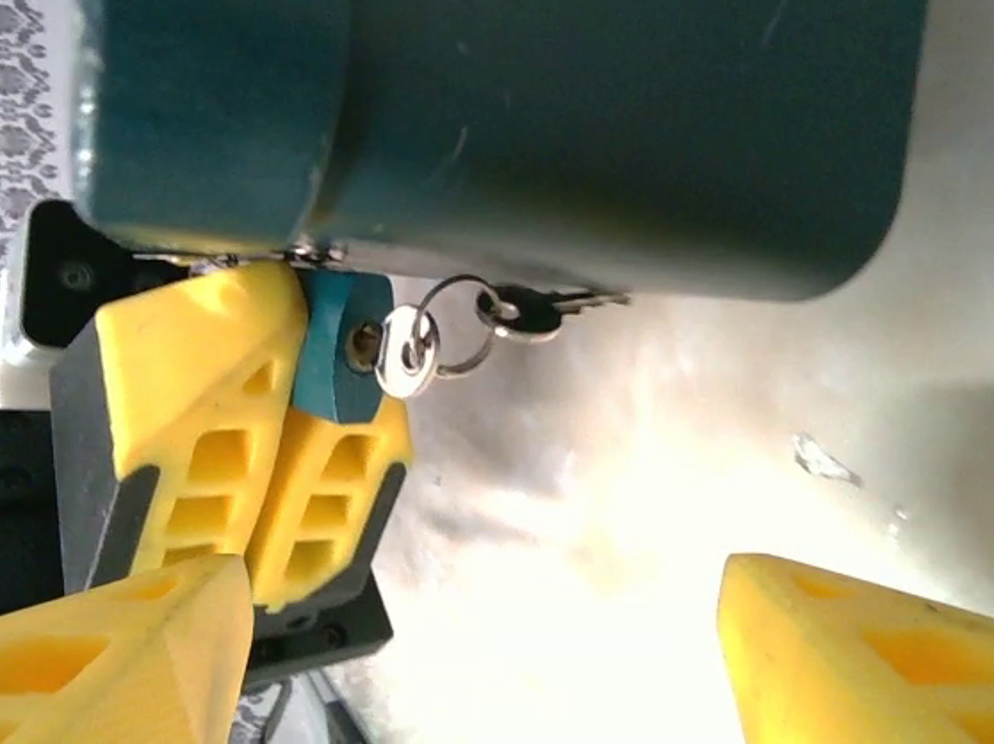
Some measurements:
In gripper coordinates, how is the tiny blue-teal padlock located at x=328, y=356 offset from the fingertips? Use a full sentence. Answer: Getting the fingertips onto the tiny blue-teal padlock located at x=328, y=356 requires moving 2.5 centimetres to the left, 1.9 centimetres up and 3.0 centimetres forward.
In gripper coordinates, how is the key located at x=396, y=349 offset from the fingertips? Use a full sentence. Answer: Getting the fingertips onto the key located at x=396, y=349 requires moving 1.3 centimetres to the left, 2.4 centimetres up and 2.4 centimetres forward.
